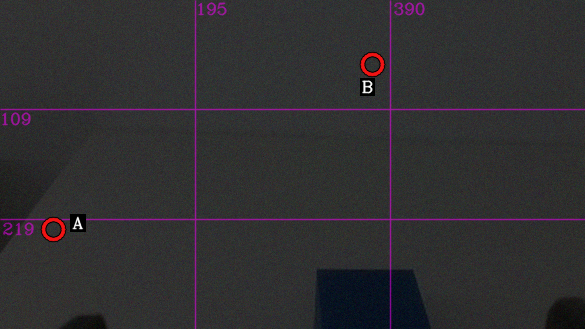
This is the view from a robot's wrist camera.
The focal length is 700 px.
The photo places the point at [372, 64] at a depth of 61.6 cm.
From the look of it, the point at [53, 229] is 51.0 cm from the camera.
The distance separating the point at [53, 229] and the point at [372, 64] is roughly 29.4 cm.
